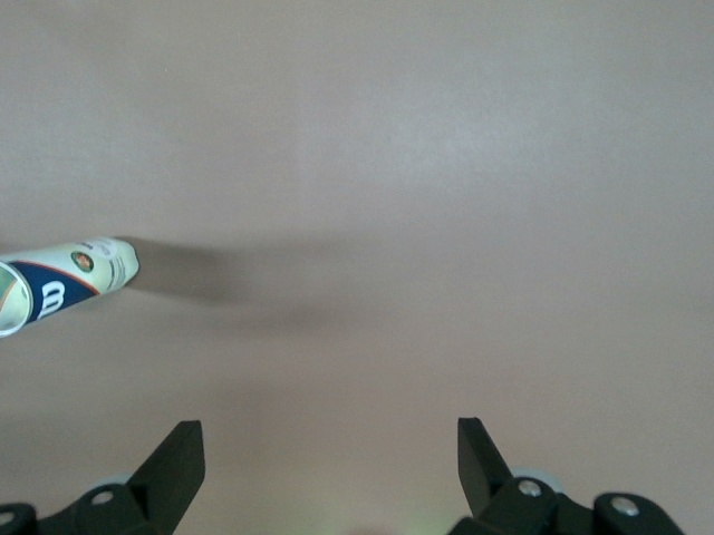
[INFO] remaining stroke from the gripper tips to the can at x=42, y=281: 26.9 centimeters
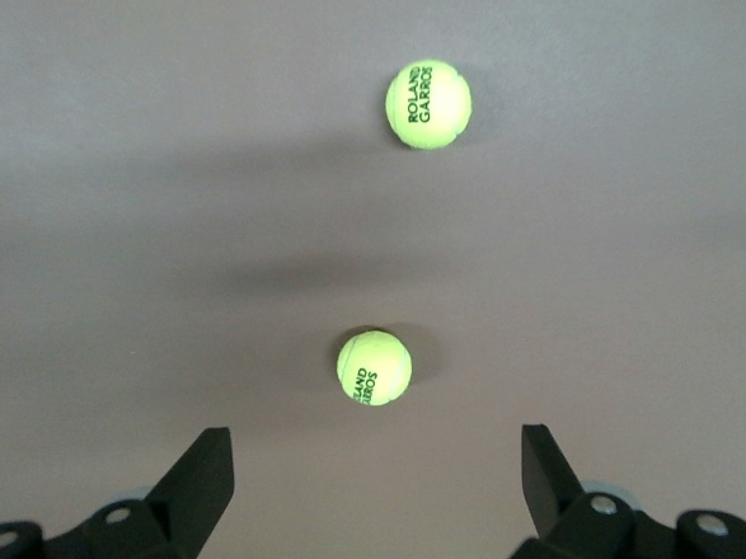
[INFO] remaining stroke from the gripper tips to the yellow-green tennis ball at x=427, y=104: 21.9 centimeters
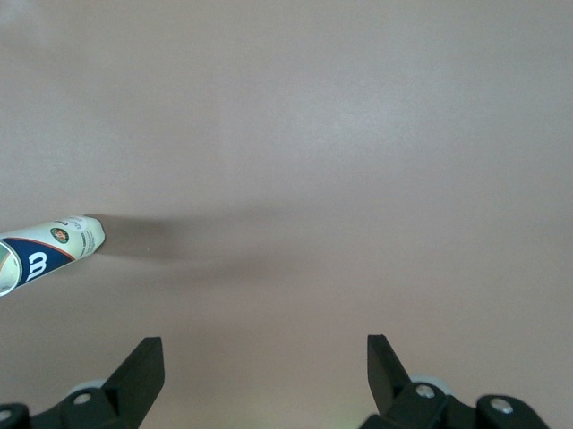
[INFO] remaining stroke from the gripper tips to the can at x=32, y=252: 29.0 centimeters
